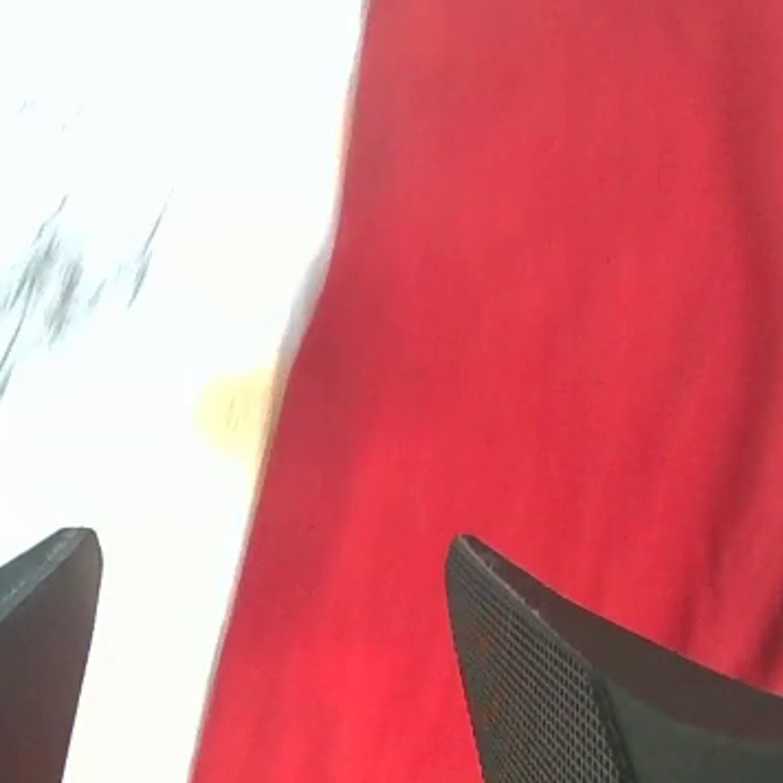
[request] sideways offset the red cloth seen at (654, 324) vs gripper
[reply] The lateral shift required before the jaws line up with the red cloth is 8.9 cm right.
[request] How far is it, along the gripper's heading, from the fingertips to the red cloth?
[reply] Along where the gripper points, the separation between its tips and the red cloth is 6.8 cm.
